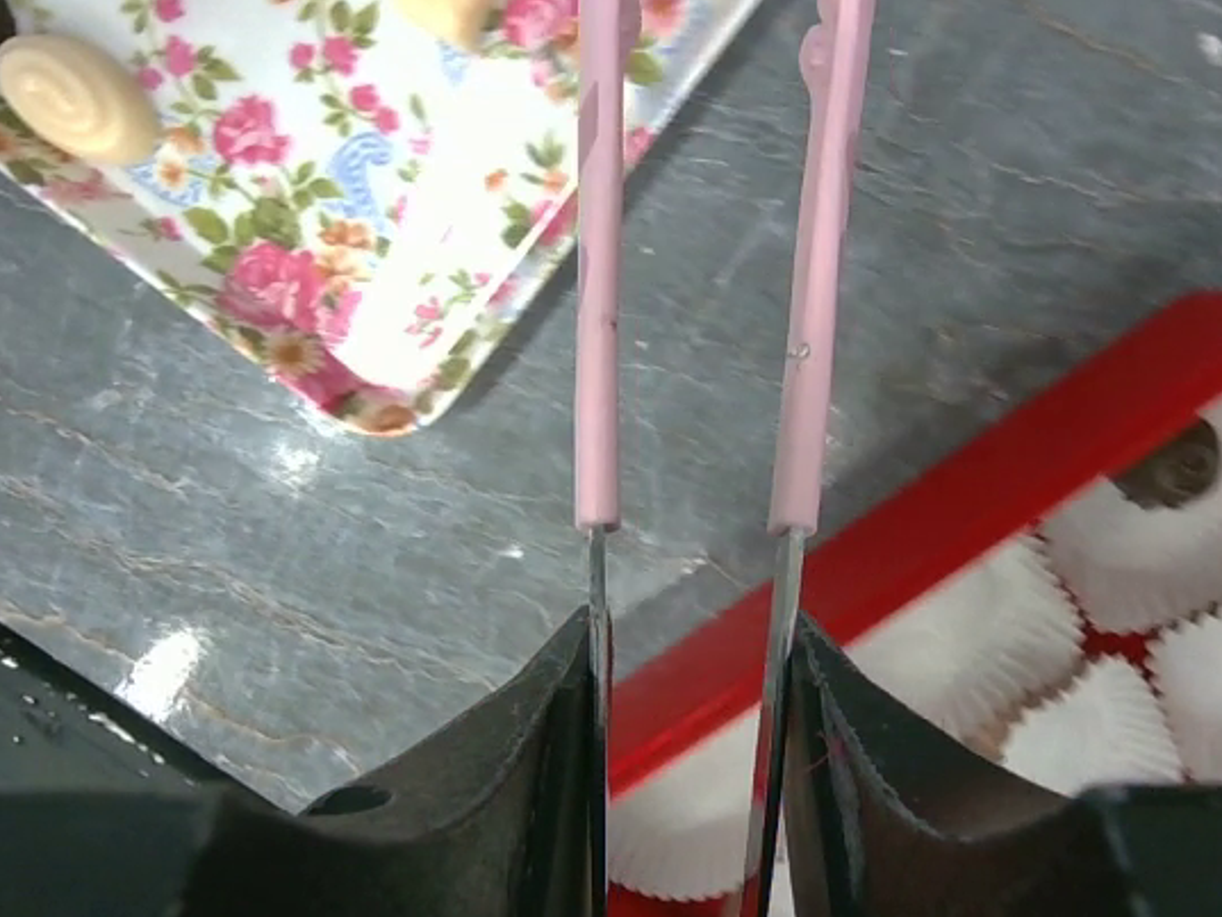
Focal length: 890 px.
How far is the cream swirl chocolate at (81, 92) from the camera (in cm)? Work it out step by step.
Real size ≈ 2.7 cm
Endpoints: (44, 138), (111, 57)
Size in the image = √((111 − 44)² + (138 − 57)²) = 105 px
Distance = focal length × real size ÷ size in the image = 890 × 2.7 ÷ 105 = 22.9 cm
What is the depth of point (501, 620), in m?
0.27
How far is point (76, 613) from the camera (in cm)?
27.8
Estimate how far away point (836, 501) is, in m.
0.26
